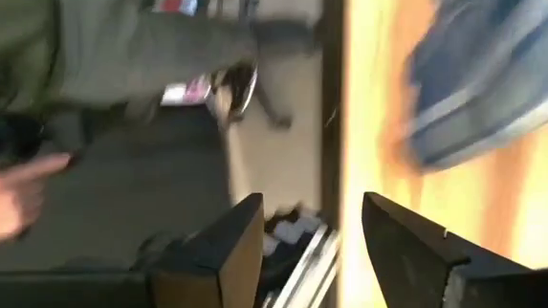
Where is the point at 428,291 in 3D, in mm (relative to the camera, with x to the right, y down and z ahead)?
(34, 30, 66)

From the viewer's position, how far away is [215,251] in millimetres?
66

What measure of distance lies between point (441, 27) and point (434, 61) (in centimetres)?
1.6

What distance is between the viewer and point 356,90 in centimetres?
18.3

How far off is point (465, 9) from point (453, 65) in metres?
0.02

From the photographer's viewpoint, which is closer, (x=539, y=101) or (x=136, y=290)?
(x=136, y=290)

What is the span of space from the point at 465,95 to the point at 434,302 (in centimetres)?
10.9

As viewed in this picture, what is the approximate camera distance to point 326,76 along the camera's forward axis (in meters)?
0.20

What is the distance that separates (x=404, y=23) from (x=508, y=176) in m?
0.09

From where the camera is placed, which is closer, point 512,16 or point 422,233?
point 422,233

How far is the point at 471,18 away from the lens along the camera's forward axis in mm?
131

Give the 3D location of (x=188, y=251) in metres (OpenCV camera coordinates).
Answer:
(-0.018, 0.021, 0.066)

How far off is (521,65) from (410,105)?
0.161 ft

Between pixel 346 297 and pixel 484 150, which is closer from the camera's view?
pixel 484 150

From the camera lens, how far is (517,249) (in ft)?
0.43

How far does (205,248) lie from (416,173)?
131 mm

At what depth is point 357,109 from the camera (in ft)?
0.60

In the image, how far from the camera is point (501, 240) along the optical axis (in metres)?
0.14

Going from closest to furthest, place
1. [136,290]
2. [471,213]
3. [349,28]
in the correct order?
1. [136,290]
2. [471,213]
3. [349,28]

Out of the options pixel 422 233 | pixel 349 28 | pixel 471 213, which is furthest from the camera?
pixel 349 28

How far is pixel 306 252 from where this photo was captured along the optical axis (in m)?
0.22

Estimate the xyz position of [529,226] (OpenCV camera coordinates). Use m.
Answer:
(0.109, 0.031, 0.127)

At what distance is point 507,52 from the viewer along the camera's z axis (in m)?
0.12
